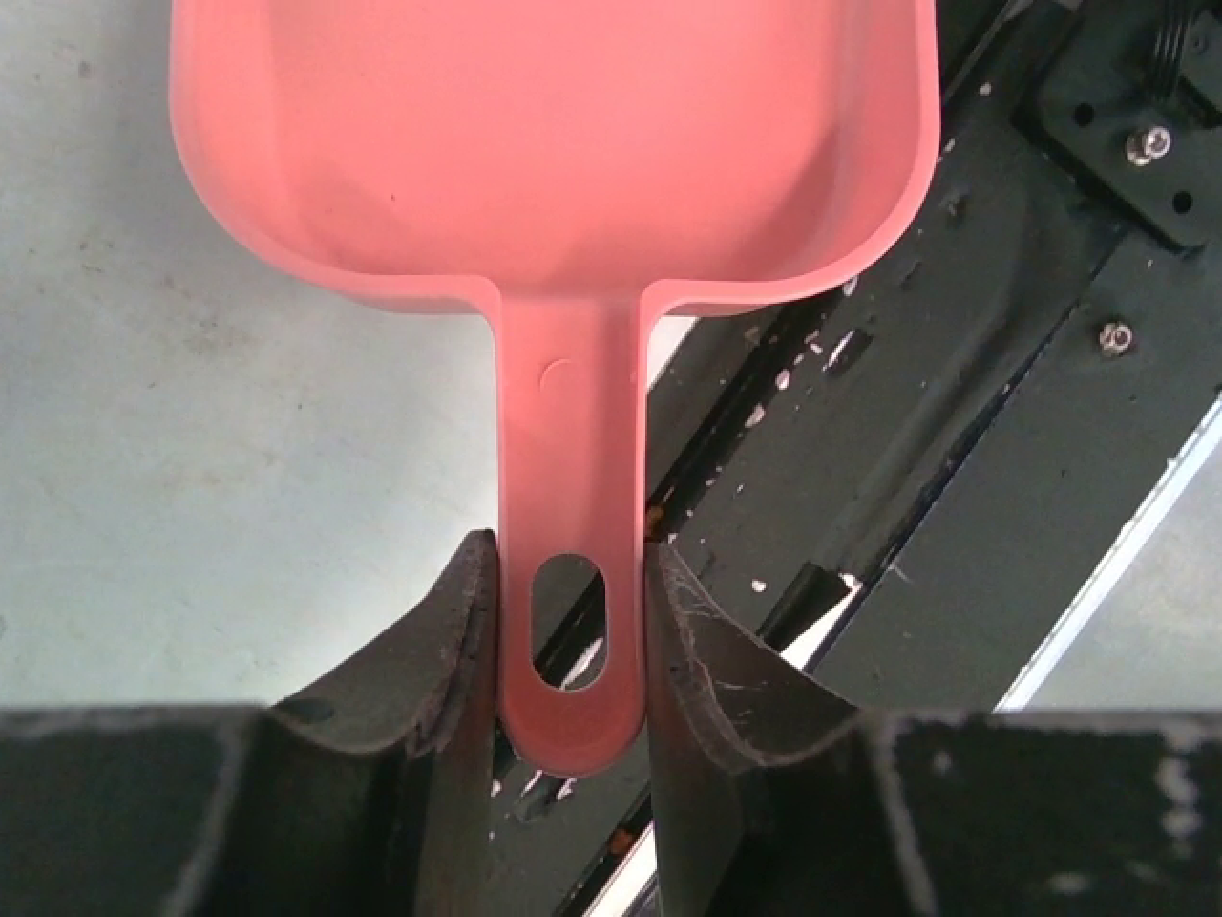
teleop here, will the dustpan handle near (x=569, y=342) fit between the pads at 5.6 cm open? -> yes
How long is the dustpan handle near (x=569, y=342), measured along its longest visible side (cm)? Roughly is fine. -> 8 cm
